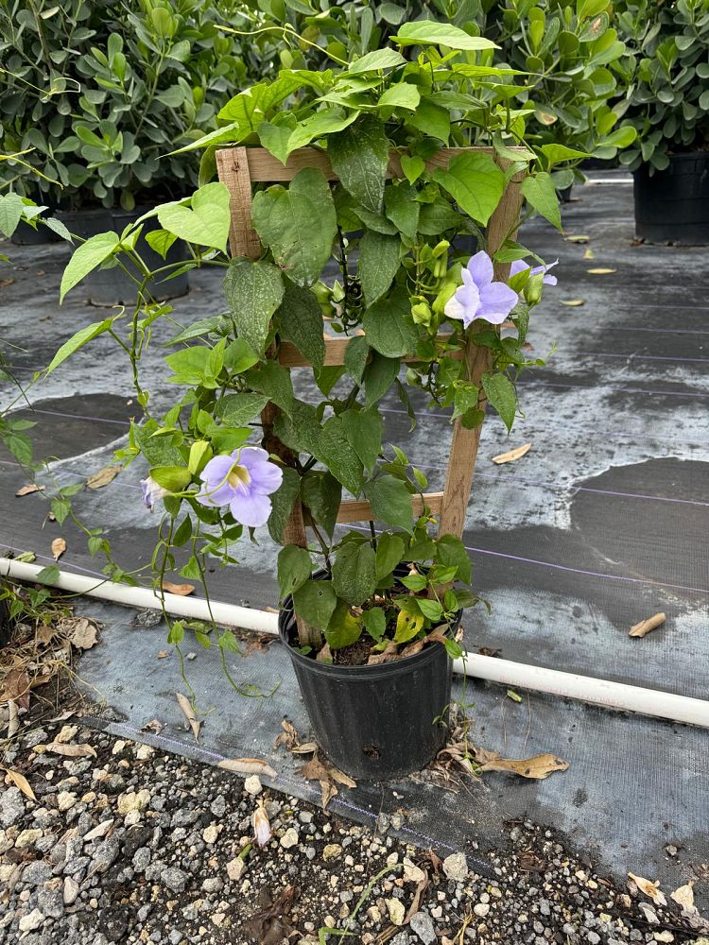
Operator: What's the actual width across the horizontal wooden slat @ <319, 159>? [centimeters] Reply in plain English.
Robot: The width of the horizontal wooden slat @ <319, 159> is 3.5 cm.
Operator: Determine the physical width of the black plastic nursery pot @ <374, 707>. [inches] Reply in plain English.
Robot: The real width of the black plastic nursery pot @ <374, 707> is roughly 11.2 in.
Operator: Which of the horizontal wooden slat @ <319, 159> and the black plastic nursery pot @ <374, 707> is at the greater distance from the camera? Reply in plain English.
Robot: Comparing the black plastic nursery pot @ <374, 707> and the horizontal wooden slat @ <319, 159>, the more distant object is the black plastic nursery pot.
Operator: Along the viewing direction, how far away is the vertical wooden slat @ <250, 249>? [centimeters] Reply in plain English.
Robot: The distance from the camera to the vertical wooden slat @ <250, 249> is 123.7 cm.
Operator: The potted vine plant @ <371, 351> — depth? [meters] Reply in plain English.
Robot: The distance from the camera to the potted vine plant @ <371, 351> is 1.334 m.
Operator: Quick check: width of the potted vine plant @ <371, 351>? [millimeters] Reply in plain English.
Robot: The potted vine plant @ <371, 351> is approximately 658 mm in width.
